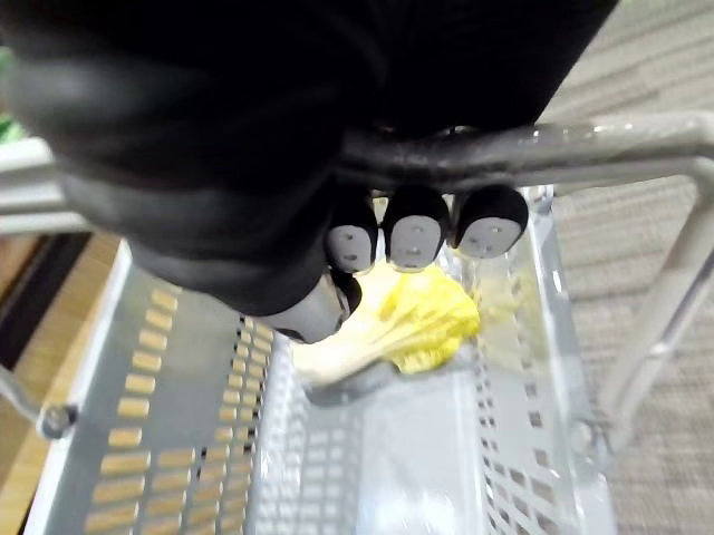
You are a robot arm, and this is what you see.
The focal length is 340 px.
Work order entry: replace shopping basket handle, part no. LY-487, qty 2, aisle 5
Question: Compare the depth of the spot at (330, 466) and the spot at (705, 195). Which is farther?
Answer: The spot at (330, 466).

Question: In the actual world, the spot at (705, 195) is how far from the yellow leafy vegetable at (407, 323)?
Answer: 9.4 inches.

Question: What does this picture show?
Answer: A black robotic hand or gripper is over a grey plastic basket that has a yellow leafy item inside.

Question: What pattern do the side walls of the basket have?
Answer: They have rows of small rectangular holes.

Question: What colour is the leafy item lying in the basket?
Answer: Bright yellow

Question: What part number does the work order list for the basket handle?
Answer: LY-487

